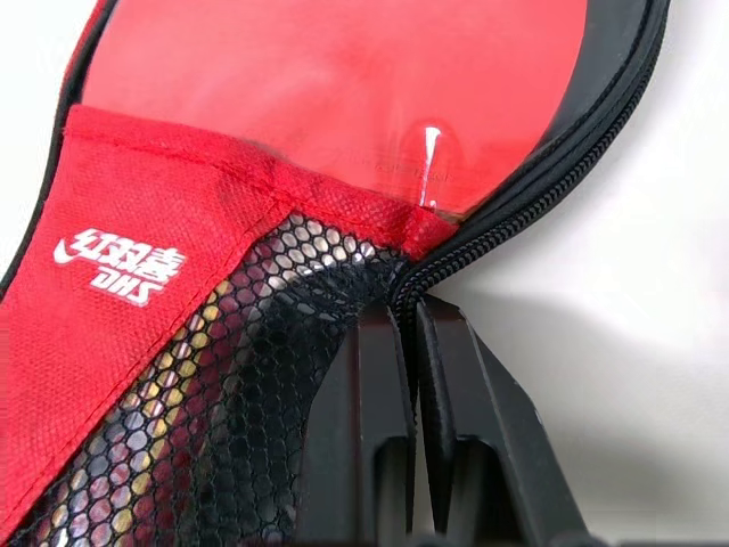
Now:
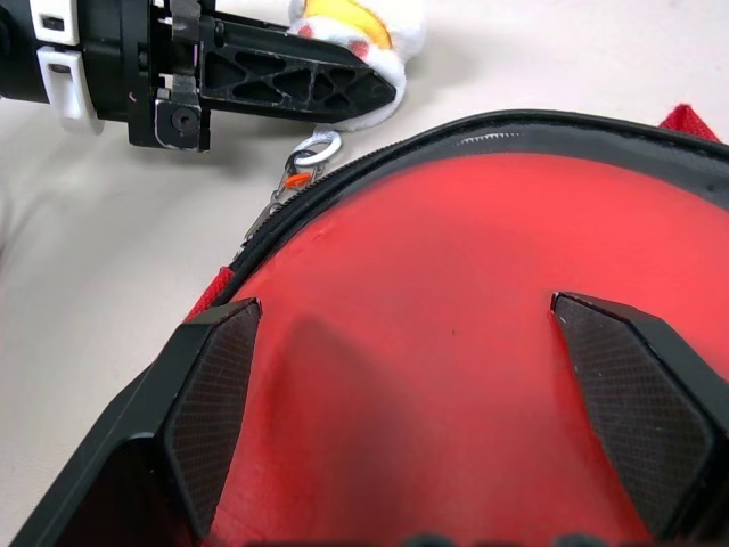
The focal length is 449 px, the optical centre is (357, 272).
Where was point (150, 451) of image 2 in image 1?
on the gripper
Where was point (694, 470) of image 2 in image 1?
on the gripper
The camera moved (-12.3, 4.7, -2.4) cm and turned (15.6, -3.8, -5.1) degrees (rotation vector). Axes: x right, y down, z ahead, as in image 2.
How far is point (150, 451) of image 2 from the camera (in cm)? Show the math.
In image 1: it moves with the camera, so can't triangulate
Estimated depth ≈ 5.9 cm
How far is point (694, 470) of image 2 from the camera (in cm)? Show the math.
In image 1: it moves with the camera, so can't triangulate
Estimated depth ≈ 6.0 cm
